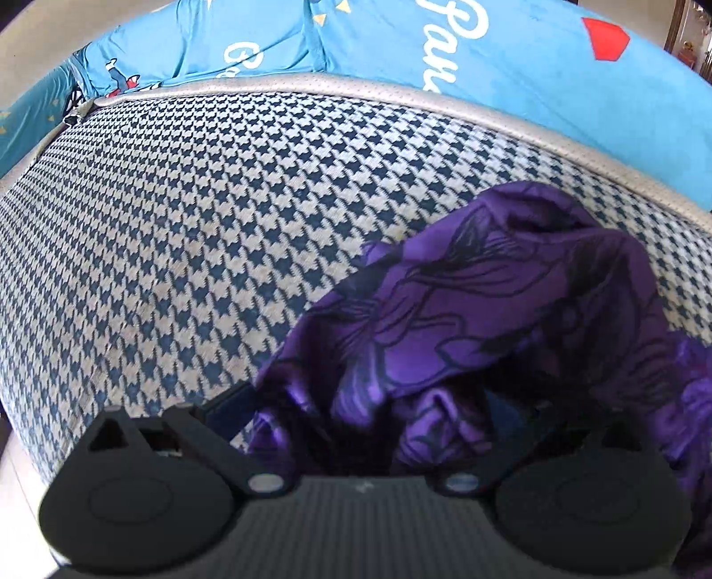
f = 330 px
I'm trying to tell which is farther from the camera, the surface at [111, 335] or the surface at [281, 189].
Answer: I think the surface at [281, 189].
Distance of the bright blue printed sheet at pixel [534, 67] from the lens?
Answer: 25.4cm from the camera.
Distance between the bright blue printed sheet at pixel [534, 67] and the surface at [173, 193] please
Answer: I get 40.5cm.
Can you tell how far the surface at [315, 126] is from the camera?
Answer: I'd say 30.7cm.
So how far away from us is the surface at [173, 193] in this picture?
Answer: Roughly 28.0cm.
